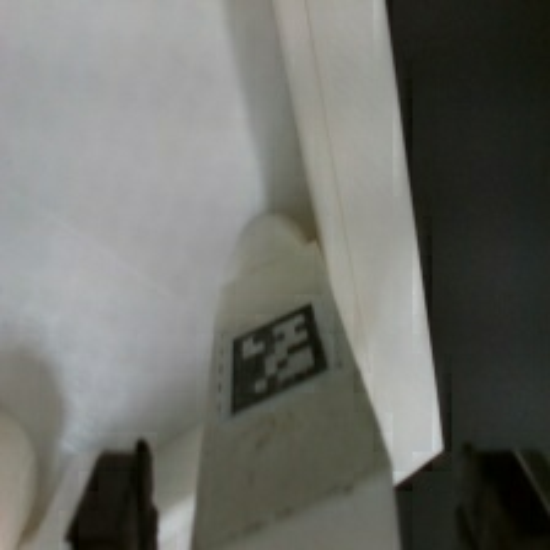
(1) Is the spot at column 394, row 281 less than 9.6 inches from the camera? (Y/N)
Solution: Y
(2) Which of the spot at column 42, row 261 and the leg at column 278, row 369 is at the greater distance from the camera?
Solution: The spot at column 42, row 261
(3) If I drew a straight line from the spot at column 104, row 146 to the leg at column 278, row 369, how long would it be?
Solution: 3.2 inches
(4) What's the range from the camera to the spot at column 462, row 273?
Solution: 6.0 inches
